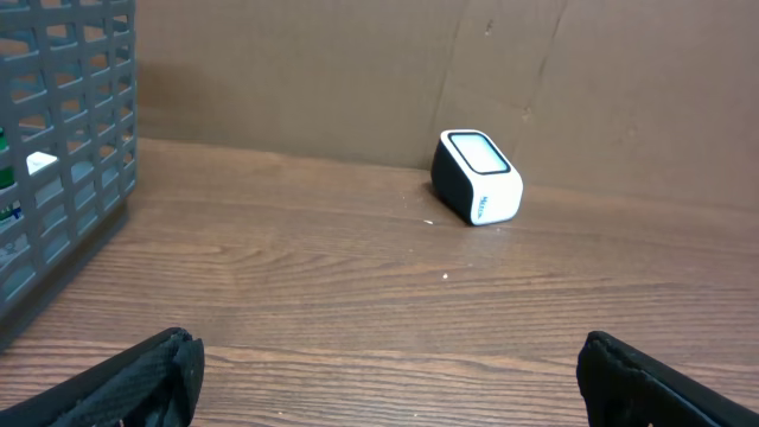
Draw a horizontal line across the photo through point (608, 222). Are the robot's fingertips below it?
yep
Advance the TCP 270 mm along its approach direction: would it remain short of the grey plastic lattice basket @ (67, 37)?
nope
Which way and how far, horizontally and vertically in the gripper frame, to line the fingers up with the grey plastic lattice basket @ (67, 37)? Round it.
20 cm to the left, 7 cm up
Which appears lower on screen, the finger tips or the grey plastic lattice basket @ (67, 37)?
the finger tips
